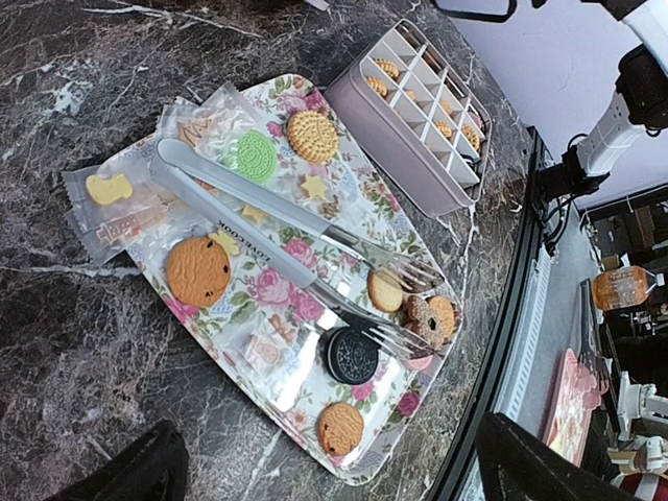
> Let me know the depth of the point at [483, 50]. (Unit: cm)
65.7
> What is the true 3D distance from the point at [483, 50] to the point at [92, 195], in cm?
80.3
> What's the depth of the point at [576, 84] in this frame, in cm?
59.8
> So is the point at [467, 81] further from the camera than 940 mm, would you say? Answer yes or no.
no
